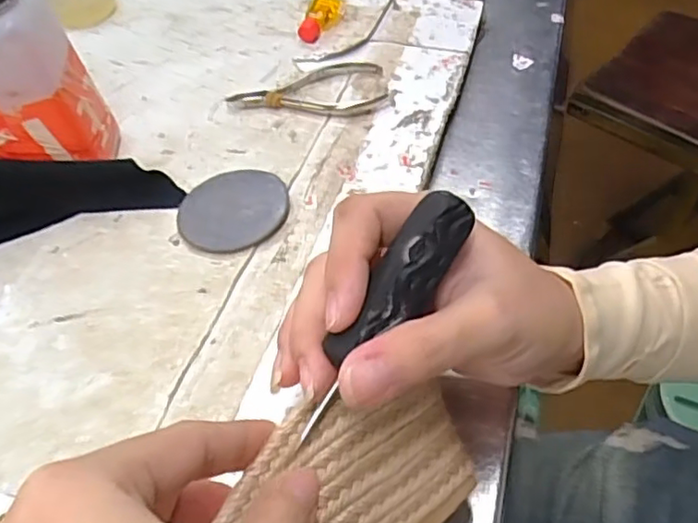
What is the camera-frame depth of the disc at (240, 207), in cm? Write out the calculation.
Opposite edges: (177, 210), (289, 210)
Physical size across the view ≈ 6.1 cm
Size in the image = 289 - 177 = 112 px
Focal length ≈ 610 px
Depth = focal length × physical size / size in the image = 610 × 6.1 / 112 = 33.2 cm
